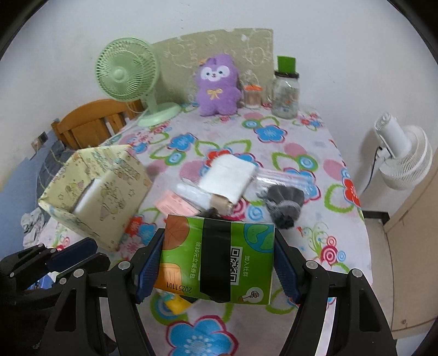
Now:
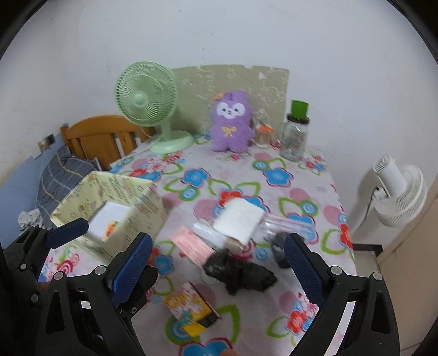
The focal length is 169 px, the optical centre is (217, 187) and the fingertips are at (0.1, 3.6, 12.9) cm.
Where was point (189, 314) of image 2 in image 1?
[171, 286]
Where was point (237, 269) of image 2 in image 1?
[223, 230]
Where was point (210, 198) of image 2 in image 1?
[196, 159]
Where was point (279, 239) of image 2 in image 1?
[274, 194]
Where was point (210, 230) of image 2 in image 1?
[194, 189]
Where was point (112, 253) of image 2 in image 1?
[88, 222]
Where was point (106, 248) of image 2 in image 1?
[82, 217]
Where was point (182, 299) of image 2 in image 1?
[163, 269]
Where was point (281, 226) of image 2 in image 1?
[276, 180]
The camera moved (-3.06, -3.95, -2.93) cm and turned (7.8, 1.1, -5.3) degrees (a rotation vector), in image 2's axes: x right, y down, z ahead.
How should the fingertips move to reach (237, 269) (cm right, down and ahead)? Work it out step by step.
Match in image 1: (223, 230)
Lens distortion: too large to triangulate
Depth ≈ 22.7 cm
Right of the camera ≈ 2.9 cm
Down from the camera ≈ 12.0 cm
From the fingertips = (right, down, depth) - fingertips = (2.9, 12.0, 22.7) - (0.1, 3.6, 12.9) = (2.8, 8.4, 9.8) cm
Would closing now pinch that exact spot? no
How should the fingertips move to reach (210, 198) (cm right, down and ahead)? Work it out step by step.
Match in image 1: (196, 159)
Lens distortion: small
Without the rotation = (196, 159) rotated by (-7.8, -1.1, 5.3) degrees = (195, 180)
Shift in y = 180 - 198 = -18 px
Pixels from centre = 180 - 187 = -7 px
Depth = (focal length × move down - pixels from centre × move ahead) / shift = (169 × (-3.95) - (-7) × (-2.93)) / (-18) = (-667.55 - 20.51) / (-18) = -688.06 / (-18) = 38.2 cm
Right of the camera = (x - centre x) × depth / focal length = (210 - 217) × 38.2 / 169 = -1.6 cm
Down from the camera = (y - centre y) × depth / focal length = (198 - 187) × 38.2 / 169 = 2.5 cm
From the fingertips = (right, down, depth) - fingertips = (-1.6, 2.5, 38.2) - (0.1, 3.6, 12.9) = (-1.7, -1.1, 25.3) cm
Would closing now pinch that exact spot? no
